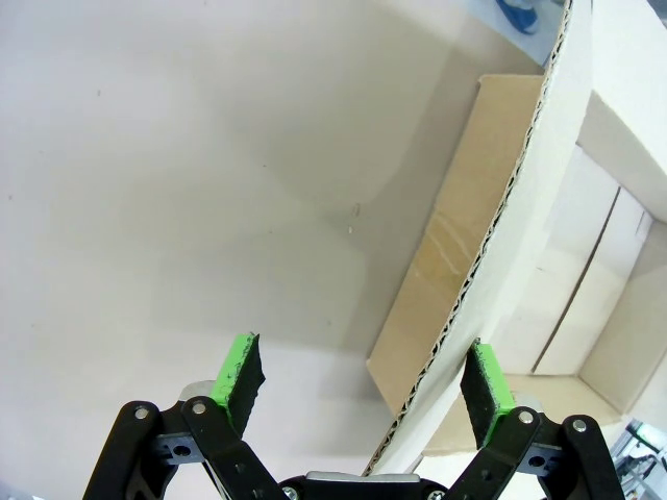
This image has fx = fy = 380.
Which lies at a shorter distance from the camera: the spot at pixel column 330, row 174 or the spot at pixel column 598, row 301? The spot at pixel column 330, row 174.
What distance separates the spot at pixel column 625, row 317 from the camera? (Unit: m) Roughly 0.388 m.
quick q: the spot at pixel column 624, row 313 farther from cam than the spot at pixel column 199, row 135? Yes.
